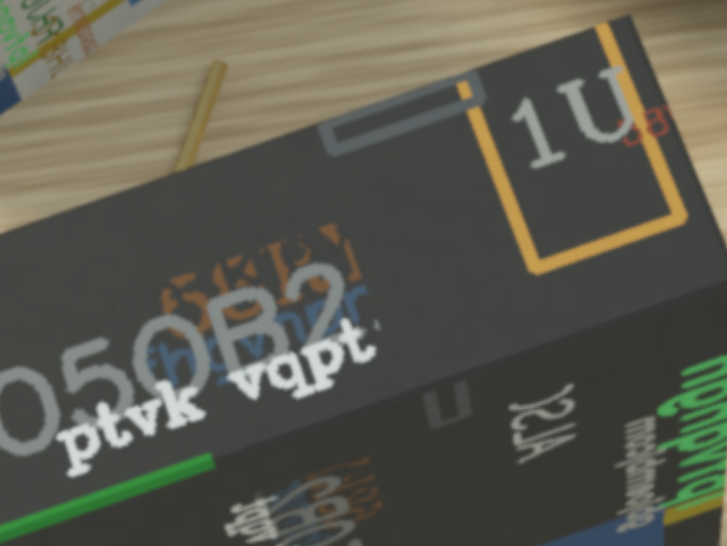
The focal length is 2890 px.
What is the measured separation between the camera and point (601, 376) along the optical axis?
0.333 metres

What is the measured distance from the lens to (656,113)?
327mm

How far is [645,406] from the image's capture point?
348mm

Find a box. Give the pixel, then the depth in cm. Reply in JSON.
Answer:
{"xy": [319, 436], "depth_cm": 31.9}

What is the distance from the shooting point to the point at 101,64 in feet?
1.753

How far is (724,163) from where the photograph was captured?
516 millimetres

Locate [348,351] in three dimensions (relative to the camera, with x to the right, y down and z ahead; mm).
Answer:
(-2, 9, 320)

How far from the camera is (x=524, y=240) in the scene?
0.323m

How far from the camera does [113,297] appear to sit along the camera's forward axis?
0.325m

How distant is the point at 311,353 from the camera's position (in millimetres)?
321
